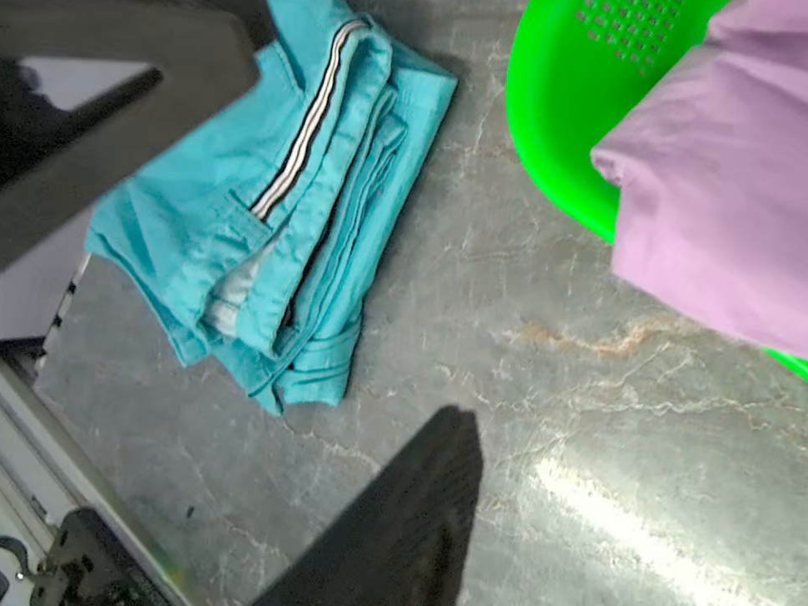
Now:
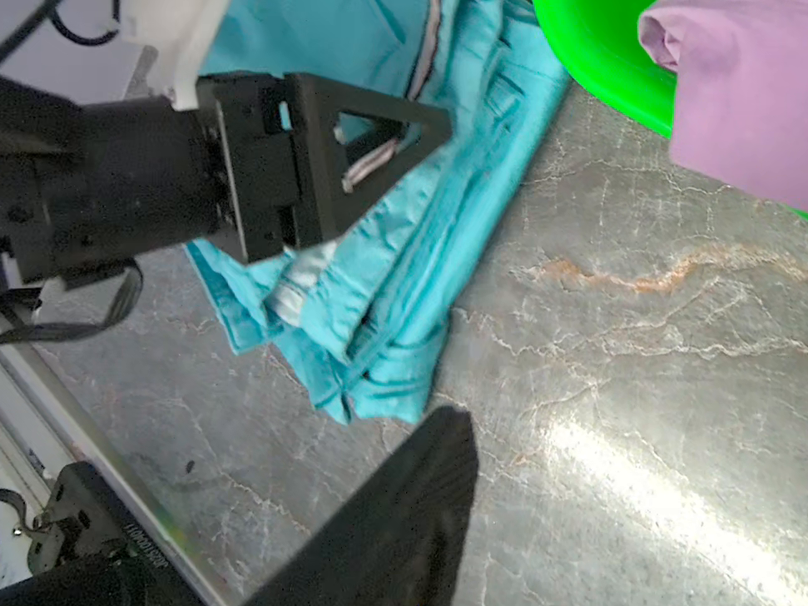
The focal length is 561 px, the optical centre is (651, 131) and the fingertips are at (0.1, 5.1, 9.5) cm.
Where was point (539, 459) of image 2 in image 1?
[512, 504]
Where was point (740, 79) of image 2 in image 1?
[661, 218]
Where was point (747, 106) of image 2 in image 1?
[667, 240]
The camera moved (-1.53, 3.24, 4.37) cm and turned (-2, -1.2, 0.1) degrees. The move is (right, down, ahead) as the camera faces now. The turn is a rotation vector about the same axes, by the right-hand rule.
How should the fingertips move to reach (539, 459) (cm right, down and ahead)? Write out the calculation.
In image 1: (512, 504)
Lens distortion: small, but non-square pixels can throw off triangulation
Depth by eye ≈ 27.2 cm
Right of the camera ≈ -5.4 cm
Down from the camera ≈ 14.9 cm
Offset = (right, down, depth) − fingertips = (-5.4, 14.9, 27.2) − (0.1, 5.1, 9.5) = (-5.5, 9.8, 17.7) cm
Would the fingertips close on that exact spot? no
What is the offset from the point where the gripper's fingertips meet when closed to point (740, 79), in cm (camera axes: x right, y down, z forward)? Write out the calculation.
In image 1: (661, 218)
Lens distortion: small, but non-square pixels can throw off triangulation
Depth by eye ≈ 14.8 cm
Right of the camera = (x − centre x) × depth / focal length = (740 − 651) × 14.8 / 561 = 2.3 cm
Down from the camera = (y − centre y) × depth / focal length = (79 − 131) × 14.8 / 561 = -1.4 cm
Offset = (right, down, depth) − fingertips = (2.3, -1.4, 14.8) − (0.1, 5.1, 9.5) = (2.2, -6.5, 5.3) cm
Would the fingertips close on that exact spot? no
